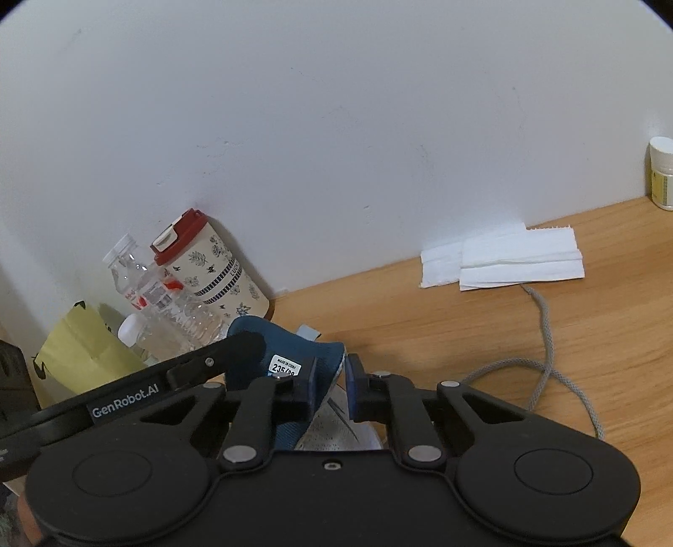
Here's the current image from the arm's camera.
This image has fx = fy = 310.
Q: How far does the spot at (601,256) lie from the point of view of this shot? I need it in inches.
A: 8.3 in, roughly.
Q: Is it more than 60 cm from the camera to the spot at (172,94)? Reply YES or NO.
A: NO
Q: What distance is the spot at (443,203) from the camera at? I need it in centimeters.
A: Approximately 30.2 cm.
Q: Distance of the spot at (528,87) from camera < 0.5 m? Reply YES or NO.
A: YES
